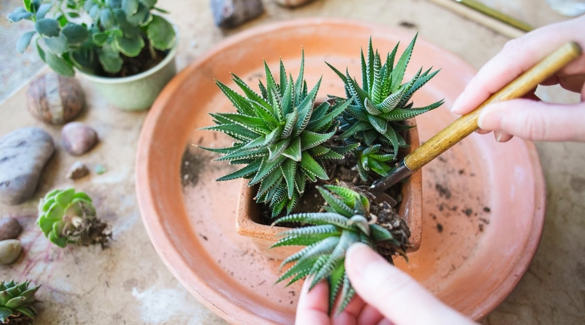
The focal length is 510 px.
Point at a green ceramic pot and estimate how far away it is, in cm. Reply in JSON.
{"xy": [135, 85], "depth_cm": 41.8}
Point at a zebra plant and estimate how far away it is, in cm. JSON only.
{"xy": [279, 136], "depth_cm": 27.5}
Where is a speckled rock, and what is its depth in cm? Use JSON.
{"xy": [55, 98], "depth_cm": 43.5}
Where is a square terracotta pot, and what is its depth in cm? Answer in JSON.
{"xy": [272, 233], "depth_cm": 29.3}
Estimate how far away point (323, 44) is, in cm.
45.9
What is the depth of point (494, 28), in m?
0.496
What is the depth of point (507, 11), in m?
0.519
